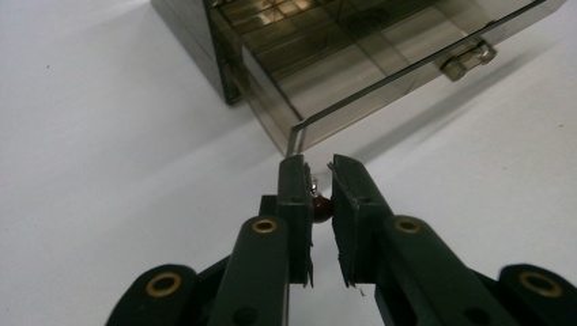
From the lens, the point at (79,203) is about 6 inches away.
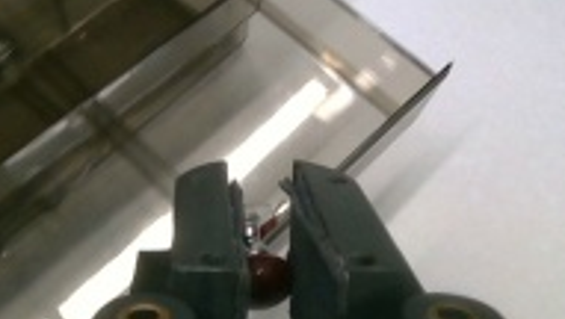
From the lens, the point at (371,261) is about 3 inches away.
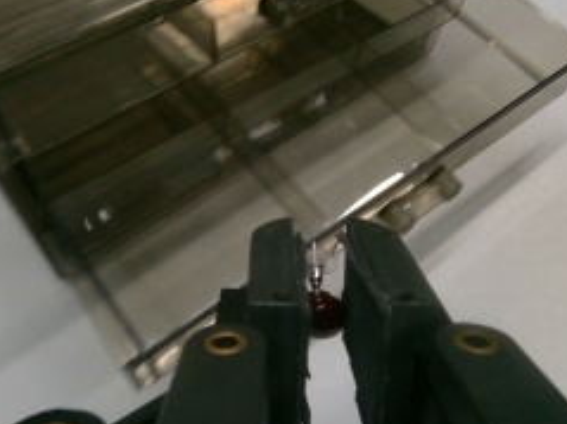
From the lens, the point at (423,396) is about 3 inches away.
